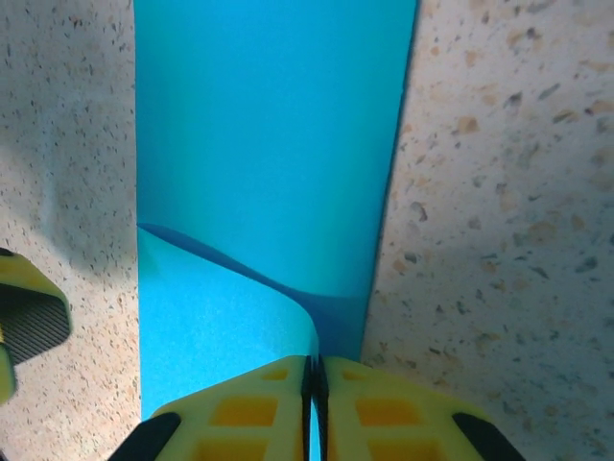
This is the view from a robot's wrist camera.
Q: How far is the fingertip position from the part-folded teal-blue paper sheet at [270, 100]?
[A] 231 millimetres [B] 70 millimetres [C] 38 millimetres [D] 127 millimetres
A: [B] 70 millimetres
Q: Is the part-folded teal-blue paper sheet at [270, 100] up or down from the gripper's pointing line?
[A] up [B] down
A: [A] up
